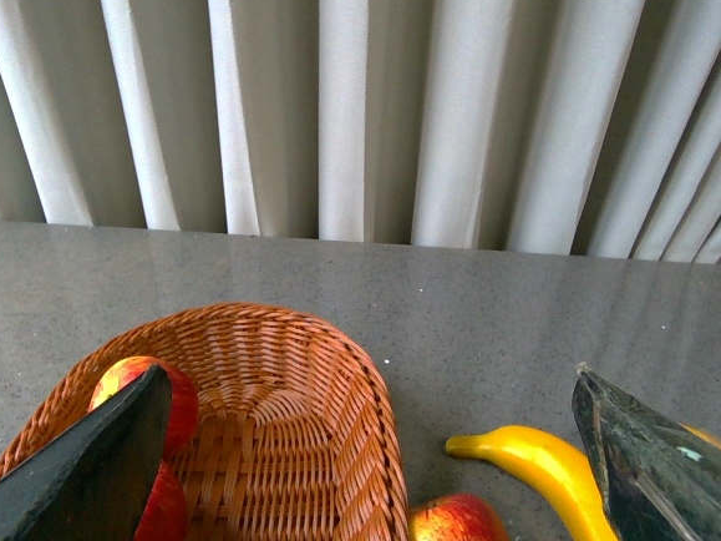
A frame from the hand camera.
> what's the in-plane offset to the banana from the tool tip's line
To line the gripper up with the banana, it should move 14.9cm to the right and 22.0cm down.
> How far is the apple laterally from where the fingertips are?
Lining my fingers up with the apple takes a sideways move of 6.2cm to the right.
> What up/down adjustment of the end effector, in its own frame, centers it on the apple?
On the wrist cam picture, the apple is away from where the fingers aim, vertically, by 17.3cm down.
